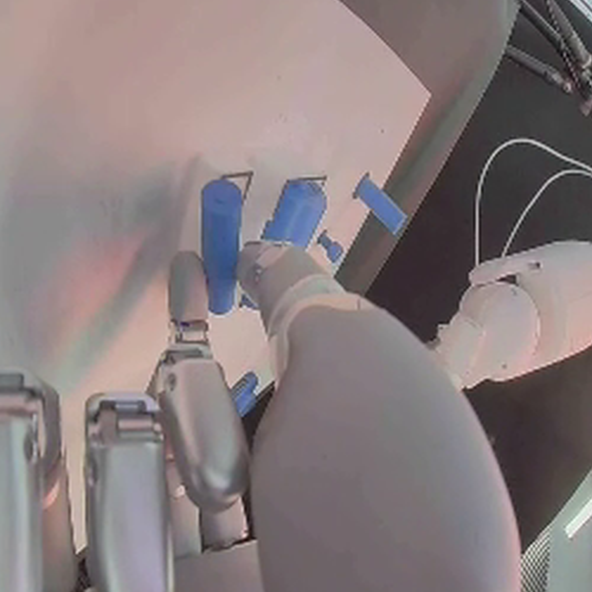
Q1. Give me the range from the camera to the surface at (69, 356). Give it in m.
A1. approximately 0.107 meters

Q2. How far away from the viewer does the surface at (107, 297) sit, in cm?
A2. approximately 11.1 centimeters

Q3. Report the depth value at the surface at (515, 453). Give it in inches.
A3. approximately 36.5 inches

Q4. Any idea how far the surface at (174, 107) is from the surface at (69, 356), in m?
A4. approximately 0.087 meters

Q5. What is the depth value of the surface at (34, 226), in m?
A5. approximately 0.071 meters

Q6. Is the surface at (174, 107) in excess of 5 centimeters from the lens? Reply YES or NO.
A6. YES

